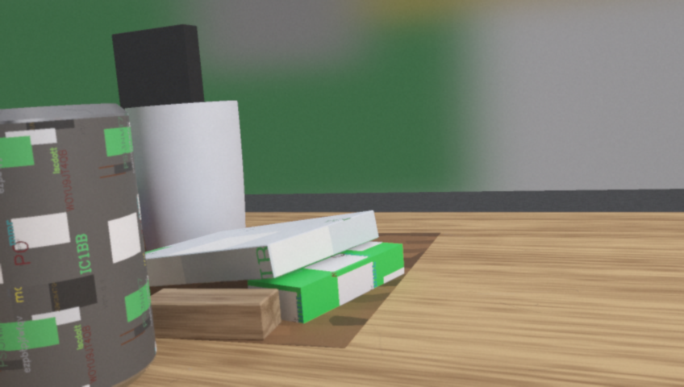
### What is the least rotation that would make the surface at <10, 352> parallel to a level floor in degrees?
90 degrees

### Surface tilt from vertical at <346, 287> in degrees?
0 degrees

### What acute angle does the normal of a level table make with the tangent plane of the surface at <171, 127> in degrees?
0 degrees

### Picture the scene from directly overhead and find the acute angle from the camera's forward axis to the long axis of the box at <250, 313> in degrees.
75 degrees

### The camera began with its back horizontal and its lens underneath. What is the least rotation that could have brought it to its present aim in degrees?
82 degrees

